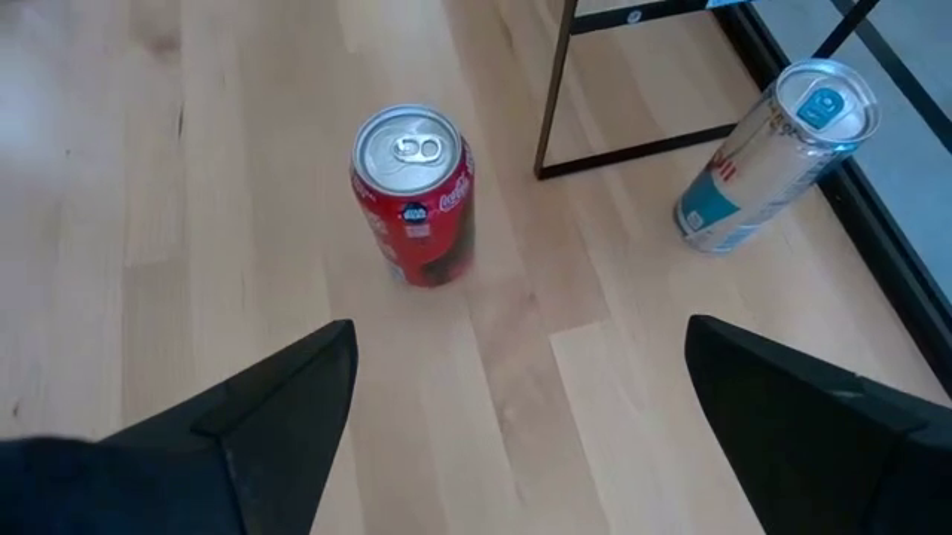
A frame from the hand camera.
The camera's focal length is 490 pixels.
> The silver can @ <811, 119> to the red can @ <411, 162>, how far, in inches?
Roughly 7.7 inches.
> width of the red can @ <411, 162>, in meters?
0.059 meters, roughly.
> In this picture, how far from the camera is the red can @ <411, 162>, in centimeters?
23.4 centimeters.
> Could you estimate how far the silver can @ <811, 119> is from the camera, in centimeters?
It's about 23.4 centimeters away.
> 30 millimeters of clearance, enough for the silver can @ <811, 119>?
No.
